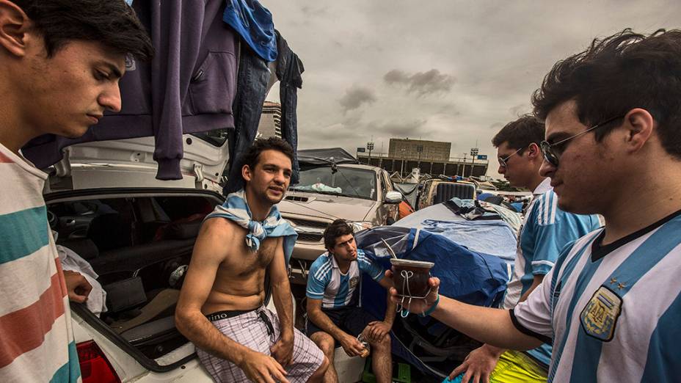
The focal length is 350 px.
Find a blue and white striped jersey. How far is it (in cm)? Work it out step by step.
Location: (544, 247)
Edges: (527, 353), (550, 178)
Span in pixels = sqrt((550 - 527)^2 + (353 - 178)^2) = 177 px
Actual span ≈ 54.1 cm
Distance from the camera = focal length * actual span / span in pixels = 350 * 54.1 / 177 = 107.0 cm
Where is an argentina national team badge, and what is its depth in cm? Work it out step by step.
Location: (602, 314)
Edges: (595, 337), (608, 288)
Span in pixels = sqrt((608 - 595)^2 + (337 - 288)^2) = 51 px
Actual span ≈ 8.6 cm
Distance from the camera = focal length * actual span / span in pixels = 350 * 8.6 / 51 = 59.0 cm
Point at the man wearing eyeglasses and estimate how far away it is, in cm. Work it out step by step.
Location: (530, 252)
Edges: (510, 381), (541, 122)
Span in pixels = sqrt((541 - 510)^2 + (381 - 122)^2) = 261 px
Actual span ≈ 83.5 cm
Distance from the camera = focal length * actual span / span in pixels = 350 * 83.5 / 261 = 112.0 cm
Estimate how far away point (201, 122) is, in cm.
109.8
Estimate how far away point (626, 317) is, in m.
0.565
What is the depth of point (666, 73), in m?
0.637
